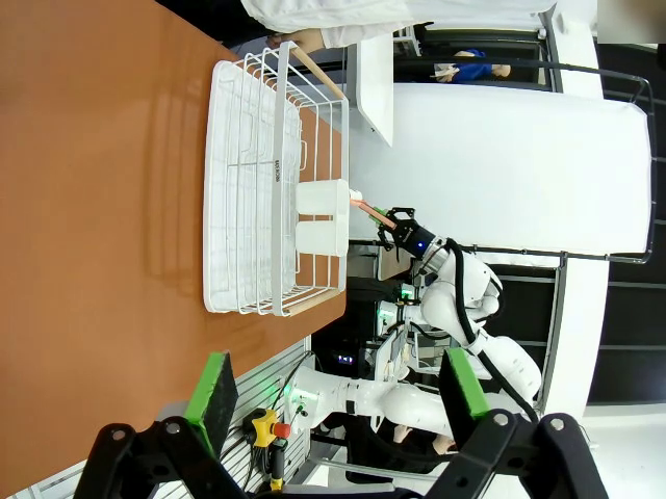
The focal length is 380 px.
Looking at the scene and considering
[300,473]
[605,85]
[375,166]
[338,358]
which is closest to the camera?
[300,473]

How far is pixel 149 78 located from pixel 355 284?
1715 millimetres

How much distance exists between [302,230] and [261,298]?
0.539 ft

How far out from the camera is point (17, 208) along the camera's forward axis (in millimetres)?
264

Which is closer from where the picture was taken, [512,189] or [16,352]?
[16,352]

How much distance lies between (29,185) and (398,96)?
5.369 feet

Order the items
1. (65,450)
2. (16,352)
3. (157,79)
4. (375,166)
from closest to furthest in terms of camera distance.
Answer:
(16,352) → (65,450) → (157,79) → (375,166)

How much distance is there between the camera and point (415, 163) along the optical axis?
65.86 inches

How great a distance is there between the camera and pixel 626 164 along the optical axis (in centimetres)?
135.0

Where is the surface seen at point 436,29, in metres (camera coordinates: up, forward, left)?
(1.761, 2.505, -0.810)

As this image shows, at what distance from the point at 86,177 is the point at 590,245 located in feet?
6.095

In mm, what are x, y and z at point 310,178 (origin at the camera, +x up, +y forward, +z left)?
(194, 940, 56)

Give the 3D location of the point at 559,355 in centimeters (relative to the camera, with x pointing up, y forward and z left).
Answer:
(-89.1, 286.4, -201.9)

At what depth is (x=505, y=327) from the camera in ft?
10.777

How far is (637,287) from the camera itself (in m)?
2.934

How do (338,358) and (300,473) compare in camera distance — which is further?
(338,358)

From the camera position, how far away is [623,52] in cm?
260.7

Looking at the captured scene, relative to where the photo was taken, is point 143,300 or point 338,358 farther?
point 338,358

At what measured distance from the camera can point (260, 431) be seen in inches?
32.41

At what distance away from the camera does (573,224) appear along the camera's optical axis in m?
1.490

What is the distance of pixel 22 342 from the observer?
269 mm

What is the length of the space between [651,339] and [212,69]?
4516mm

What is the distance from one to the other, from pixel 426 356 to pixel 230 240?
2809mm
